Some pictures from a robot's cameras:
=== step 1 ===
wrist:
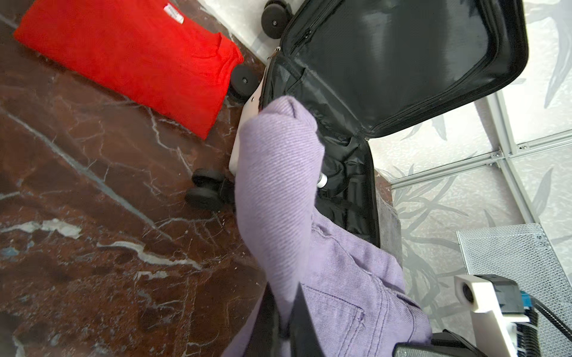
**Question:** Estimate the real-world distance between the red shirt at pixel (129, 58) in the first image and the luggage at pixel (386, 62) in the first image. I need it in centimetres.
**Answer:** 45.6 centimeters.

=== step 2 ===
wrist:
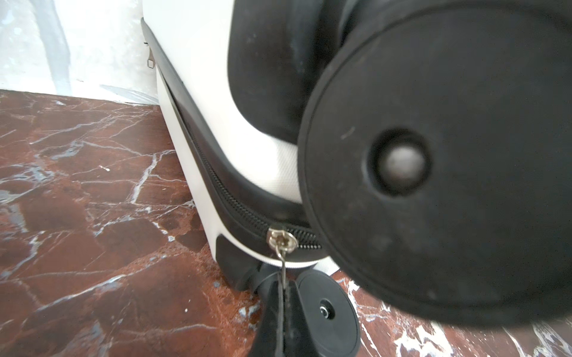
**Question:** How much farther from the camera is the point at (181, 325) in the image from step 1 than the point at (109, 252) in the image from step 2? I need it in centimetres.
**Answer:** 10.7 centimeters.

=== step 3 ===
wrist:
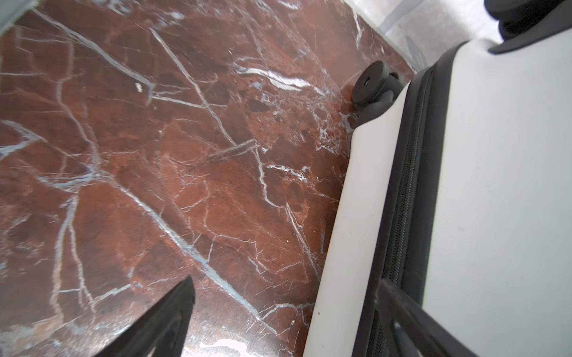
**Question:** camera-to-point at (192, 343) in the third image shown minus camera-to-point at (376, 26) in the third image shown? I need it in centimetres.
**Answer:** -17.8 centimeters.

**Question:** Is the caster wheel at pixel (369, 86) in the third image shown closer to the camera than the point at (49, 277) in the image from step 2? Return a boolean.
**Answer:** False

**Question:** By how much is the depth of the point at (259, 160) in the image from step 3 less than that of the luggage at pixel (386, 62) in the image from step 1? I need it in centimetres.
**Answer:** 17.5 centimeters.

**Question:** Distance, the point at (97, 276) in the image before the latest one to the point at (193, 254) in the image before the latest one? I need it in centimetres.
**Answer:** 6.4 centimeters.

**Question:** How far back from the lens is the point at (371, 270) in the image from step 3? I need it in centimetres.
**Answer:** 16.7 centimeters.

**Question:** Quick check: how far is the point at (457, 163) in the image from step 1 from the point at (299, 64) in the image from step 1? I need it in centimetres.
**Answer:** 74.5 centimeters.

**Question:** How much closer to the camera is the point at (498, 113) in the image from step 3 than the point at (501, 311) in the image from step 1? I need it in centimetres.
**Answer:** 6.0 centimeters.

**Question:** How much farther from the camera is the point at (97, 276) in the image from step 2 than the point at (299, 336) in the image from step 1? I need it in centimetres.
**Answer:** 8.5 centimeters.

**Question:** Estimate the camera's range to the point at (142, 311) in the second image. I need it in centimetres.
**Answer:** 14.1 centimeters.

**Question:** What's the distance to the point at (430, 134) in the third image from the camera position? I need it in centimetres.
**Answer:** 16.7 centimeters.

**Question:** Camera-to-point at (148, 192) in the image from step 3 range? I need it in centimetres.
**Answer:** 19.3 centimeters.

